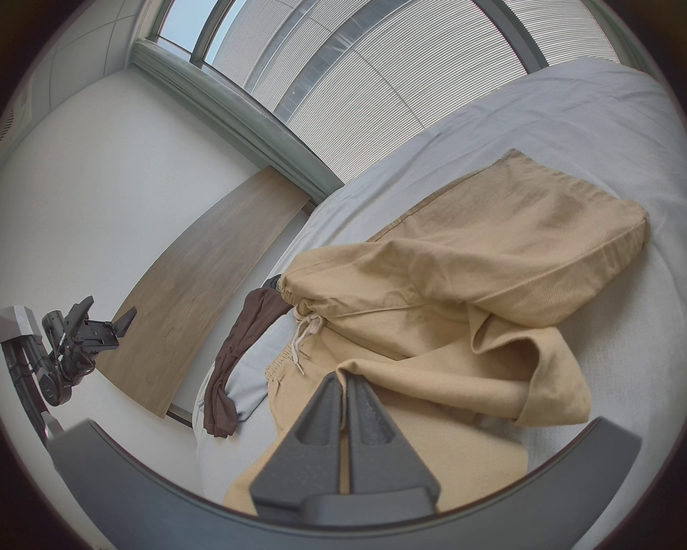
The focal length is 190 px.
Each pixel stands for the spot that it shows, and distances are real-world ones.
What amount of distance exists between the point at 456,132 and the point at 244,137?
1.259 meters

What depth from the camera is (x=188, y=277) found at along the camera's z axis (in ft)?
2.269

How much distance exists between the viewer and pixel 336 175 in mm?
1130

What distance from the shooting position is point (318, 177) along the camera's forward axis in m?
1.124

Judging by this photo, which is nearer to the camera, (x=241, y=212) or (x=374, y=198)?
(x=374, y=198)

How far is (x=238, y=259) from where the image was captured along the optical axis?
869 millimetres

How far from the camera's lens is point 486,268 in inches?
3.02

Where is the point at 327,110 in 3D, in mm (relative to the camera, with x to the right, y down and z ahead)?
(-88, -946, 843)

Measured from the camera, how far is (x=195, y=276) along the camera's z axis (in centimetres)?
71.2

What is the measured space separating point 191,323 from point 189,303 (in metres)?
0.091

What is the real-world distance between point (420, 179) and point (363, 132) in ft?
2.738

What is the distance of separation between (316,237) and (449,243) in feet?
1.708

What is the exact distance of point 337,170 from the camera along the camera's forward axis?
113.5cm

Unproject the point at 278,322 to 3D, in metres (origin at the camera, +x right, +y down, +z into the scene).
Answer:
(-0.123, 0.088, 0.339)

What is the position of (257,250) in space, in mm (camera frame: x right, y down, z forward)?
(-464, -140, 945)

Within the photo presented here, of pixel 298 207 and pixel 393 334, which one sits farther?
pixel 298 207

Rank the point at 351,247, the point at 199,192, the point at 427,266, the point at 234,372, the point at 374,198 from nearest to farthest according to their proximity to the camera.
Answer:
the point at 427,266
the point at 351,247
the point at 234,372
the point at 374,198
the point at 199,192

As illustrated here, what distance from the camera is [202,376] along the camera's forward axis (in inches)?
24.37

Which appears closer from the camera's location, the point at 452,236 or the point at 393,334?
the point at 393,334

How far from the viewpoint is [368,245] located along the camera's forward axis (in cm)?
21.0

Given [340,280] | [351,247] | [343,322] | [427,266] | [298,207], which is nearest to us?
[427,266]

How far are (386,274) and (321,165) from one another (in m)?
1.147

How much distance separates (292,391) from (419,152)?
2.130 ft
